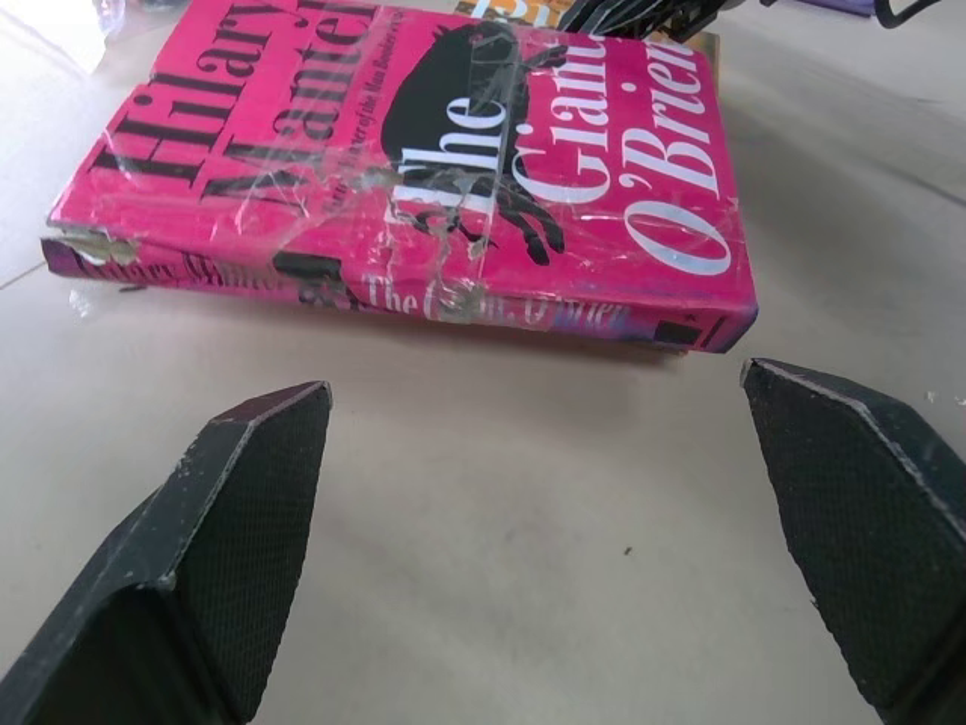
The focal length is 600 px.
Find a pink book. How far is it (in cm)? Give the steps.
Pixel: (340, 154)
Edges: (109, 126), (736, 203)
Apparent span = sqrt((736 - 109)^2 + (203 - 126)^2) = 632 px
Actual span: about 20.9 cm
Depth = focal length * actual span / apparent span = 600 * 20.9 / 632 = 19.8 cm
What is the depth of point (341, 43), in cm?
22.9
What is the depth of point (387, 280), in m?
0.169
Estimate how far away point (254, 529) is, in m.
0.070
